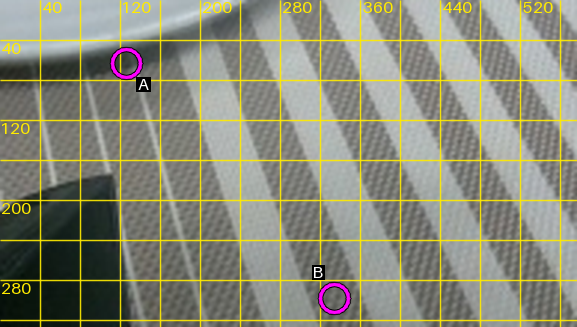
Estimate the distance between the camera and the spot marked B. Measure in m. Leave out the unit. 0.147
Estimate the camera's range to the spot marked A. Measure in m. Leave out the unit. 0.183
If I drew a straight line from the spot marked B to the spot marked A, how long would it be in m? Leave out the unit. 0.087
